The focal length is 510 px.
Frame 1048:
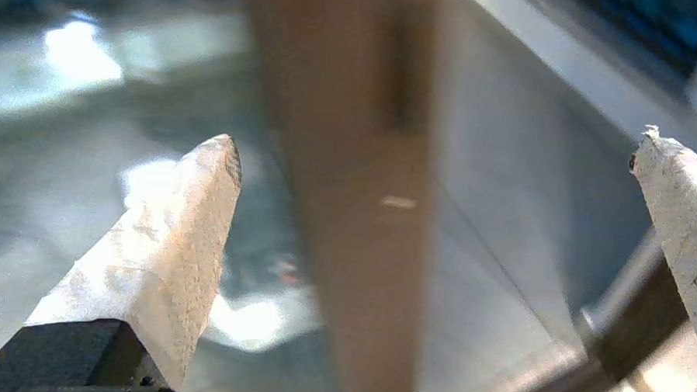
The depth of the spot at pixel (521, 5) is 1.56 m.
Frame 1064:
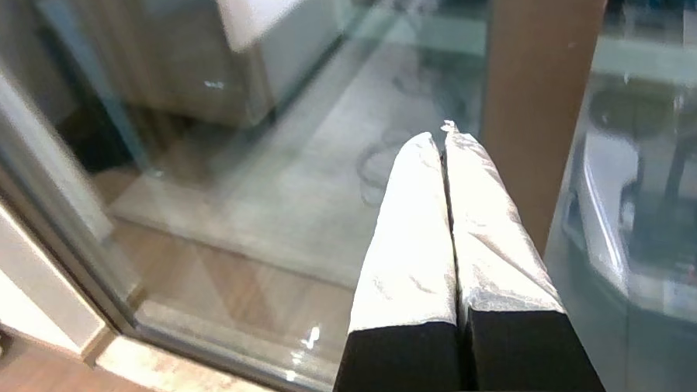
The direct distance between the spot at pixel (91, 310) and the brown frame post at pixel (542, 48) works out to 1.28 m.
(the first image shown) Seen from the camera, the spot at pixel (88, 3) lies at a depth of 1.54 m.
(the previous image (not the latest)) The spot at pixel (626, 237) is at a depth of 1.30 m.
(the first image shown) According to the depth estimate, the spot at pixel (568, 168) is 1.45 m from the camera.
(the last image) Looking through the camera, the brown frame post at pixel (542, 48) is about 0.34 m away.
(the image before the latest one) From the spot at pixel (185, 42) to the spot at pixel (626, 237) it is 1.45 m.
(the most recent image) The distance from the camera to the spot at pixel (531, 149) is 0.42 m.
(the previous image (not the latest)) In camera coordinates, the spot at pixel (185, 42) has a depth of 1.64 m.
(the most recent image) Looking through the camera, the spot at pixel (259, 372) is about 1.22 m away.
